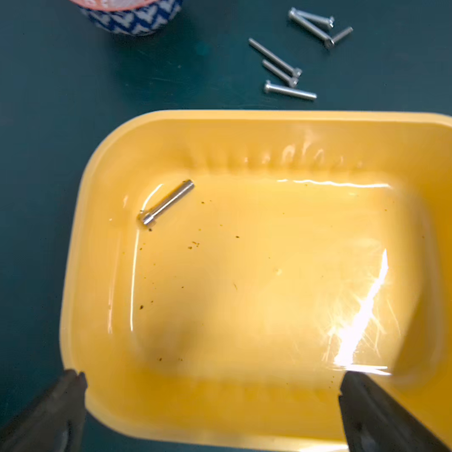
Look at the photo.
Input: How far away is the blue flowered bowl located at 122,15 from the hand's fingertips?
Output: 233 mm.
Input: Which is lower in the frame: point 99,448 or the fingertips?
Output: Point 99,448.
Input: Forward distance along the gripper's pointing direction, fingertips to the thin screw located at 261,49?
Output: 226 mm.
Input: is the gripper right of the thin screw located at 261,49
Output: No.
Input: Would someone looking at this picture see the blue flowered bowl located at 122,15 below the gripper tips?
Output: No.
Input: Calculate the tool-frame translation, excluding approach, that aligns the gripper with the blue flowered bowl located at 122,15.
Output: Left: 66 mm; up: 122 mm.
